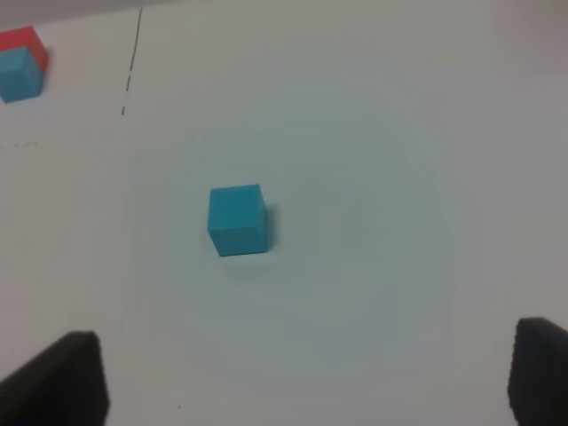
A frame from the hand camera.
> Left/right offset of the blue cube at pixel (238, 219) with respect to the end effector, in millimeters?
About 37 mm to the left, I think.
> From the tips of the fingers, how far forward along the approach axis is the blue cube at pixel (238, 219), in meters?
Approx. 0.274 m.
